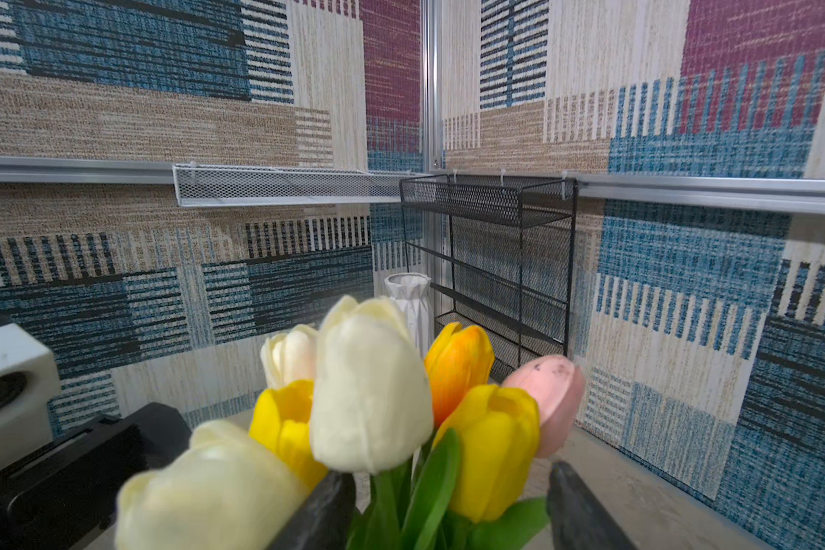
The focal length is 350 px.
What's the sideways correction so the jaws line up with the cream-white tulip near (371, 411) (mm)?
left: 18
